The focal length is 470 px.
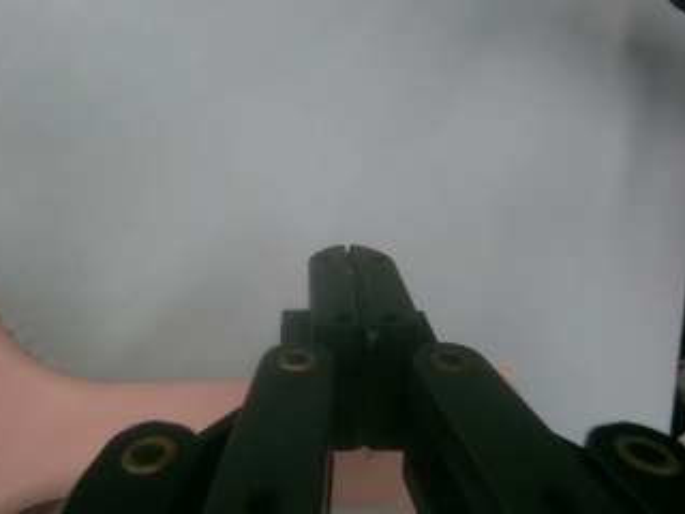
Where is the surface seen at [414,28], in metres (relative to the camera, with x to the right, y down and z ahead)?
(0.032, -0.104, 0.214)

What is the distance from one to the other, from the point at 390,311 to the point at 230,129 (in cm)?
10.2

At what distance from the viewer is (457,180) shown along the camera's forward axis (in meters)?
0.180

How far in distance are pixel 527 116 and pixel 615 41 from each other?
0.324ft

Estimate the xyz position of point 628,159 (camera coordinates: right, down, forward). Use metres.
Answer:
(0.127, -0.044, 0.218)

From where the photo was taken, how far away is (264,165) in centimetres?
15.5

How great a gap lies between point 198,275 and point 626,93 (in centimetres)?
22.9

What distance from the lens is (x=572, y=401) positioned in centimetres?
15.3

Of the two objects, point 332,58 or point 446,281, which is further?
point 332,58

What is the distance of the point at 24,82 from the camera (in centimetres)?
14.0

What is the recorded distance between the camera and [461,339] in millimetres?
149

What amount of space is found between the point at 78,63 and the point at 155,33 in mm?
31

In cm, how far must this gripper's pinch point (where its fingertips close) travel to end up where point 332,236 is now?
4.0

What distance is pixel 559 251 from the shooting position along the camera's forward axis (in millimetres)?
180

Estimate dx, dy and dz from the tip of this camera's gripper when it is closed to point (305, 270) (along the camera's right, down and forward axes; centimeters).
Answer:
(-1.1, -0.3, 2.8)

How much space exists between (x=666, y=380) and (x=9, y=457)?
19.2cm

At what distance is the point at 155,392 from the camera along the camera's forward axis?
7.4 centimetres

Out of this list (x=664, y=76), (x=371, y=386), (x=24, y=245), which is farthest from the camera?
(x=664, y=76)

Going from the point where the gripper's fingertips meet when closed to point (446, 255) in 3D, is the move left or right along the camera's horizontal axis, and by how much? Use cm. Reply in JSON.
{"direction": "right", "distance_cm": 3.5}

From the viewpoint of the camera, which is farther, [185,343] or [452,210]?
[452,210]

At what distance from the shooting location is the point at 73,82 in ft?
0.477

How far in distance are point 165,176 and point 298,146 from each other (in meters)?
0.047

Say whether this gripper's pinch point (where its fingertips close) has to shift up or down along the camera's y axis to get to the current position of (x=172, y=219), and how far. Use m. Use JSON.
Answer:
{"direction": "up", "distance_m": 0.019}

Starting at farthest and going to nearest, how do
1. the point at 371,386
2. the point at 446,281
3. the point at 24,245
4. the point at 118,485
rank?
the point at 446,281
the point at 24,245
the point at 371,386
the point at 118,485

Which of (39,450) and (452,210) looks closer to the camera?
(39,450)

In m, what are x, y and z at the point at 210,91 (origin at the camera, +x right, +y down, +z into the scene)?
(-0.047, -0.059, 0.162)

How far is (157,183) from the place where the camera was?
13.9 centimetres
